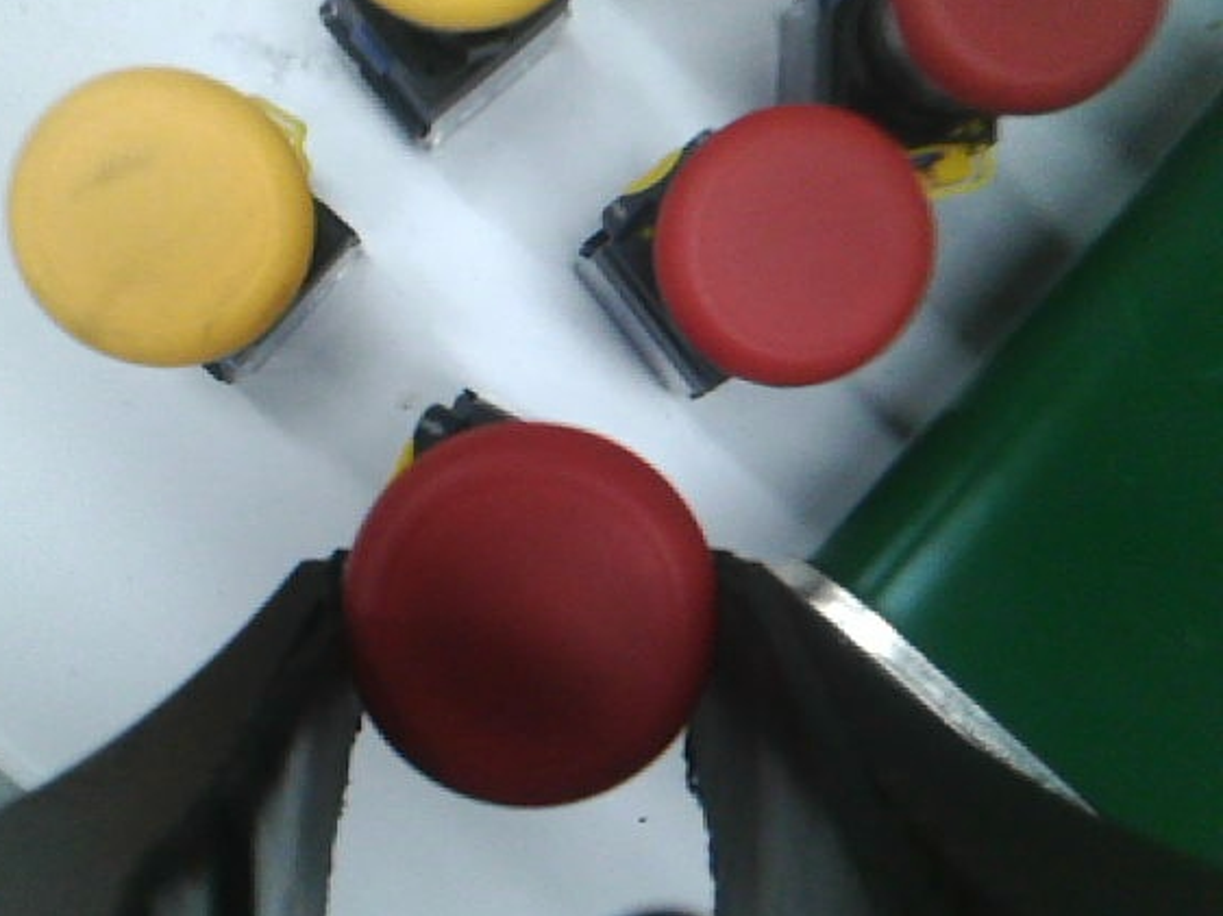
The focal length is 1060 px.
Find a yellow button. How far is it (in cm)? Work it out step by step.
Pixel: (162, 203)
Edges: (11, 191), (311, 241)
Size in the image = sqrt((311 - 11)**2 + (241 - 191)**2) = 304 px
Physical size ~ 3.8 cm
Distance from the camera = focal length * physical size / size in the image = 1060 * 3.8 / 304 = 13.2 cm
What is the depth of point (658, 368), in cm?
21.1
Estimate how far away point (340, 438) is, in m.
0.215
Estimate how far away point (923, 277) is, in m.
0.148
